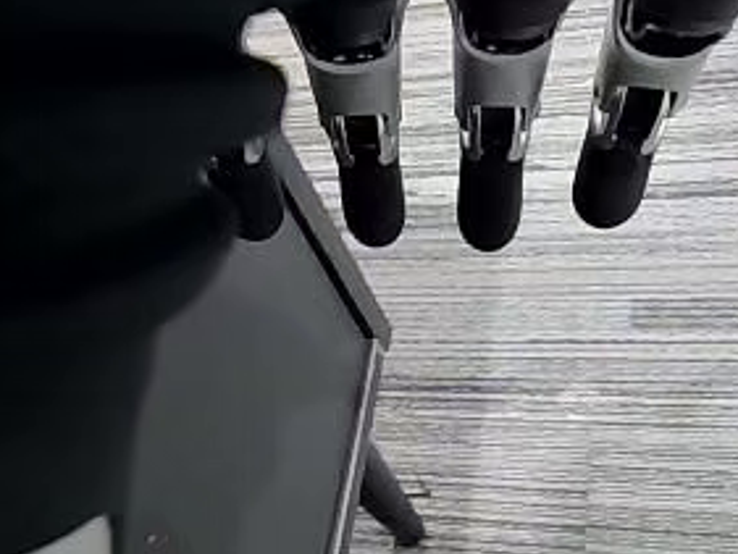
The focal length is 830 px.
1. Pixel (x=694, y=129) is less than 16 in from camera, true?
No.
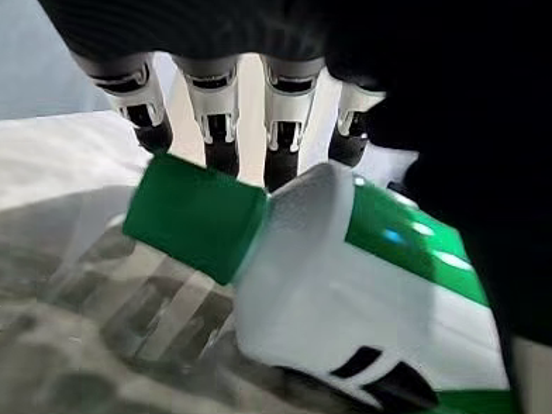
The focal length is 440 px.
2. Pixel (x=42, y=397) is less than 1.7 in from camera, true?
No.
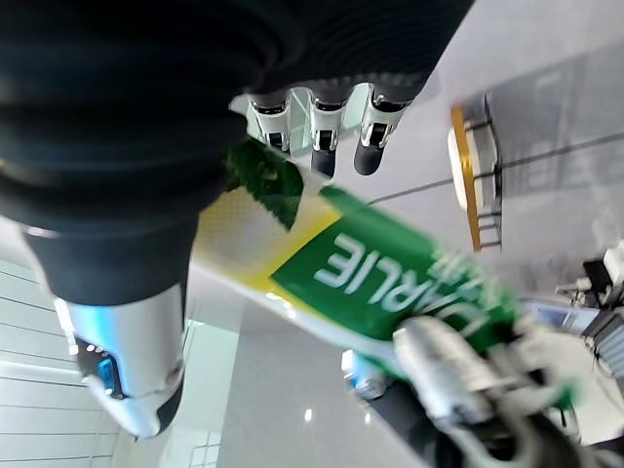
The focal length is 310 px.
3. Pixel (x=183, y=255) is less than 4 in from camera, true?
Yes.
